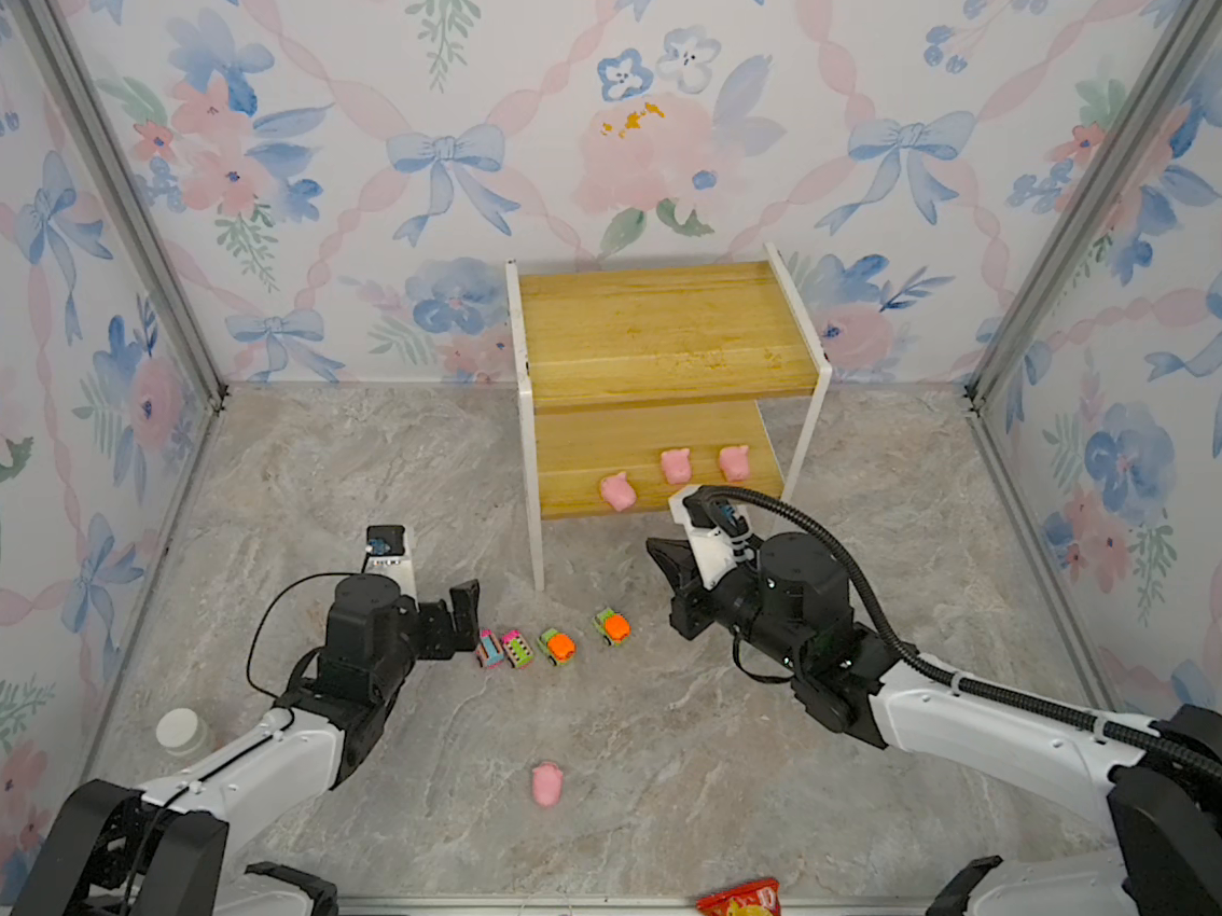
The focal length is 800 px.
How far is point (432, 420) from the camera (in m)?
1.189
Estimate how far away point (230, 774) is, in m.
0.517
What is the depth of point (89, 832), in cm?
44.5
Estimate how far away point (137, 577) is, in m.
1.069
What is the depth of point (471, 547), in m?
1.051
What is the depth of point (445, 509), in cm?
108.7
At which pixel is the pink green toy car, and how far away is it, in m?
(519, 653), 0.922 m
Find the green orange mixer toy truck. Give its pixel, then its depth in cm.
(559, 647), 93.0 cm
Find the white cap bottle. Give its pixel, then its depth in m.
(178, 731), 0.817 m
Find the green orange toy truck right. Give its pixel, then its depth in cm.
(614, 627), 94.8 cm
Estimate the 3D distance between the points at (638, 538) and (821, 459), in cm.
30.2
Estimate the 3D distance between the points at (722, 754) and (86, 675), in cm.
74.2
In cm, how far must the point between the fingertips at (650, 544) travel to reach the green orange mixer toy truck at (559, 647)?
18.4
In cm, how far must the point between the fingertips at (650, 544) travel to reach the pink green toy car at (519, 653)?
21.1
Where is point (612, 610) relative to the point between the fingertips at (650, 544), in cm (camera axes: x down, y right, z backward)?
9.2, -2.8, -14.1
